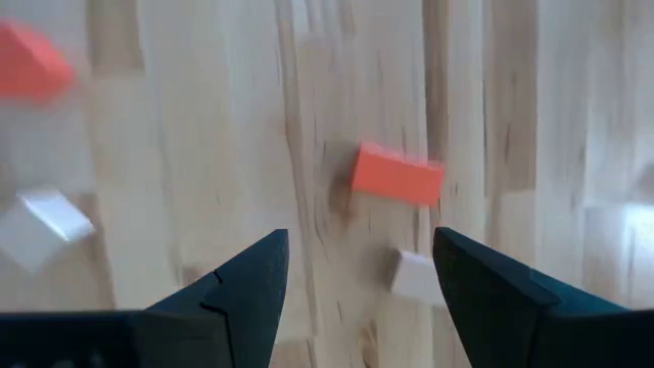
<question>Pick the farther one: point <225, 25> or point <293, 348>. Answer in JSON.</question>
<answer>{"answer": "point <293, 348>"}</answer>
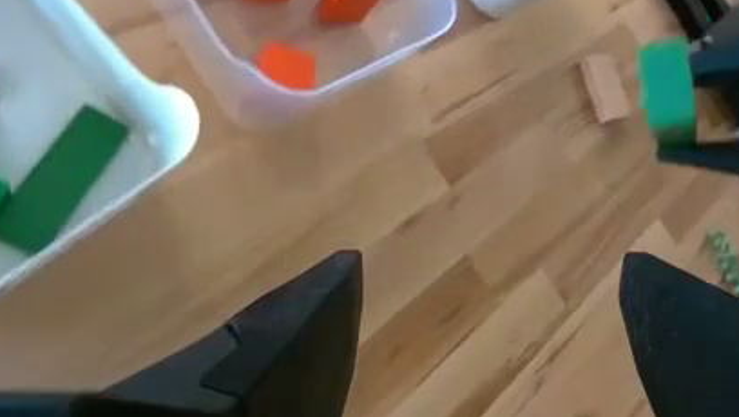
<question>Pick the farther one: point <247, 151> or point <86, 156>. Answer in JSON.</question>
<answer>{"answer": "point <247, 151>"}</answer>
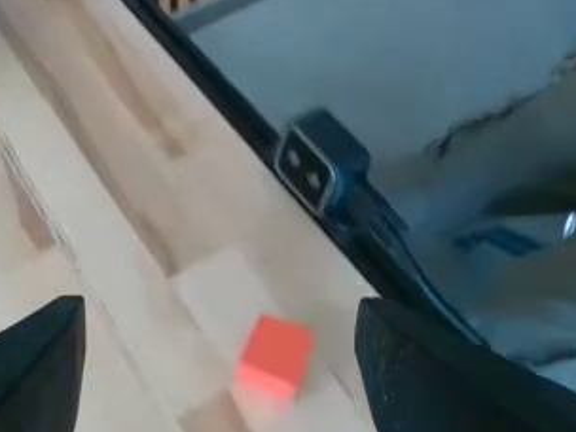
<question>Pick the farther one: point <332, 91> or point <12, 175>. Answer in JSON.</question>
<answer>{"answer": "point <332, 91>"}</answer>
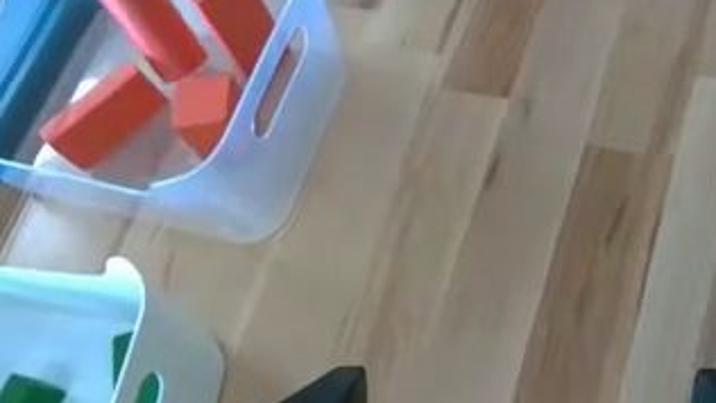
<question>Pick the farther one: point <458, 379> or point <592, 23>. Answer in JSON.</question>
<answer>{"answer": "point <592, 23>"}</answer>
